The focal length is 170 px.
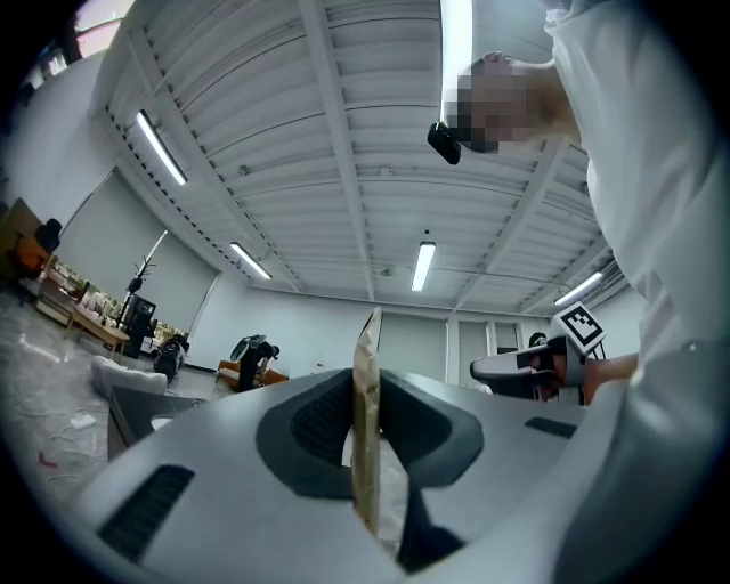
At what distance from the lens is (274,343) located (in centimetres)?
382.0

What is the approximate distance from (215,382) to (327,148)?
4637 mm

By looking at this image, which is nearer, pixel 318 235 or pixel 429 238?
pixel 429 238

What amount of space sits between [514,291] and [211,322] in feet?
23.496

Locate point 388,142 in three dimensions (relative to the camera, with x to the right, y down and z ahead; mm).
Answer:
(209, -1342, 1276)

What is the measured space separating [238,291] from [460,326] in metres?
5.977

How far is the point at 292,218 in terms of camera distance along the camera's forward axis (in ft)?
7.586

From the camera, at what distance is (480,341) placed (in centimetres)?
355.6

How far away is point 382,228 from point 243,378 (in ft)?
11.426

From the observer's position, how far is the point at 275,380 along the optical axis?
3132 mm

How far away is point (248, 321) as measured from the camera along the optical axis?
13.549 feet

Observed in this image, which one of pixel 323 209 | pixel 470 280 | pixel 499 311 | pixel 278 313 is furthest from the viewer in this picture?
pixel 278 313

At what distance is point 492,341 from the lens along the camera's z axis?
3.419 meters

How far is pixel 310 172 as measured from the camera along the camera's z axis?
5.419ft

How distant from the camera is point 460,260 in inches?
99.38

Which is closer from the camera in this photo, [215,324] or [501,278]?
[501,278]

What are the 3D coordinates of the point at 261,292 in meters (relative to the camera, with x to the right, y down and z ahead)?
(-2.967, 0.085, 4.512)
